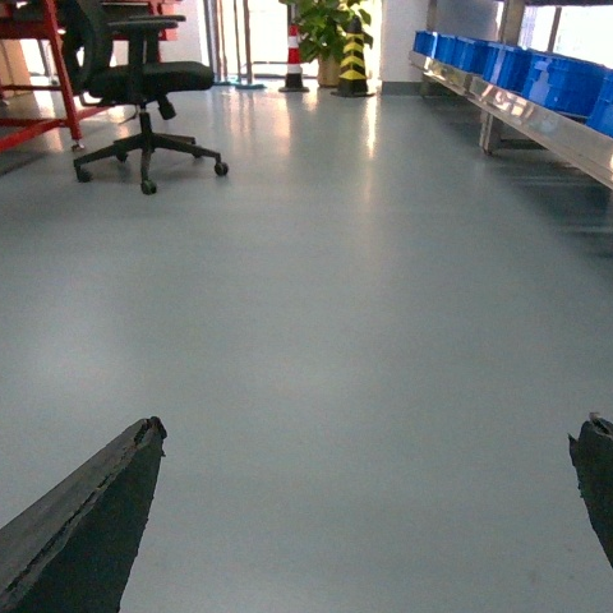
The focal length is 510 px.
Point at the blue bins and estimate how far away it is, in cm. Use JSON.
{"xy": [590, 90], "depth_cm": 157.9}
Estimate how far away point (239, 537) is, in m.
0.74
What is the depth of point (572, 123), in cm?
145.9
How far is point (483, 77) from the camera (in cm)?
231.8
